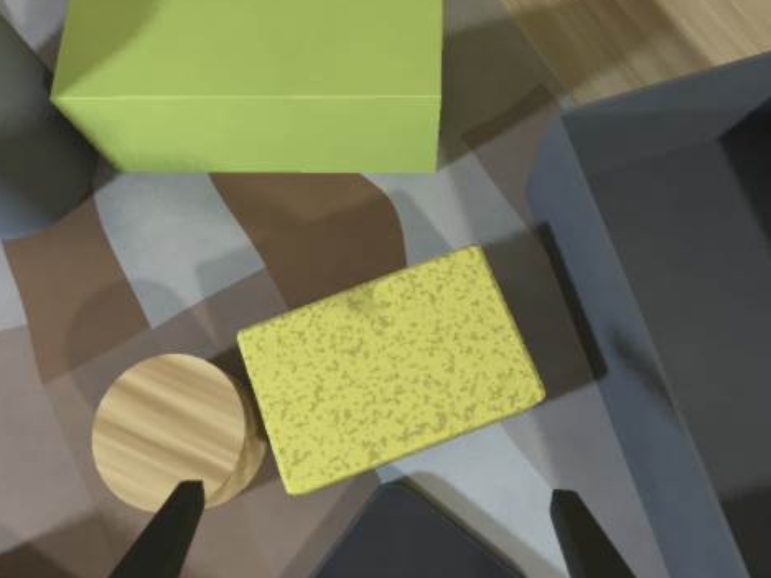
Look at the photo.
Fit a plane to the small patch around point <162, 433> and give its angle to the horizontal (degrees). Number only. 0
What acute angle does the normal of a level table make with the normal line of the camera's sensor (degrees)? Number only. 18
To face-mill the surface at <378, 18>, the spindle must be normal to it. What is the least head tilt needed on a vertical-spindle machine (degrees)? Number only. 0
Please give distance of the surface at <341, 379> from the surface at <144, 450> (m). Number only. 0.074
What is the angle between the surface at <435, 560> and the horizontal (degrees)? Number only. 0
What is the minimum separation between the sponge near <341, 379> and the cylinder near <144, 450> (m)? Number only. 0.005
